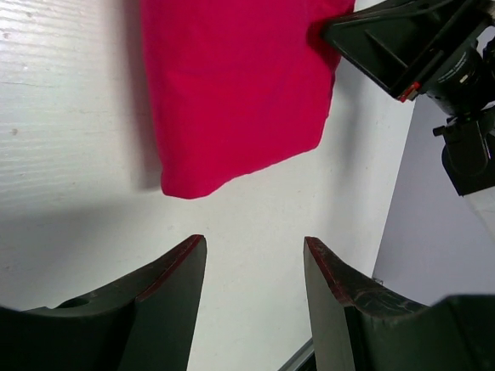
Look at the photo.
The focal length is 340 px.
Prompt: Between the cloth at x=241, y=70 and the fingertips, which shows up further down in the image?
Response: the fingertips

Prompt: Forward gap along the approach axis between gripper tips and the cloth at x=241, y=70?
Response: 4.7 inches

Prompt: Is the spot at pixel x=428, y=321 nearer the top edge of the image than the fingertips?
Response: no

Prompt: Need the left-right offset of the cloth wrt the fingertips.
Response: left: 0.4 inches

